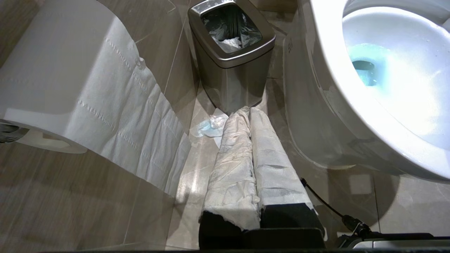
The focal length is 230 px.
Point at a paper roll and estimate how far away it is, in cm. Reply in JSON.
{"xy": [80, 91], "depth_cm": 15.2}
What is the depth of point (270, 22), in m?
1.01
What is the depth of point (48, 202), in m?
0.25
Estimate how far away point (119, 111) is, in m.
0.19
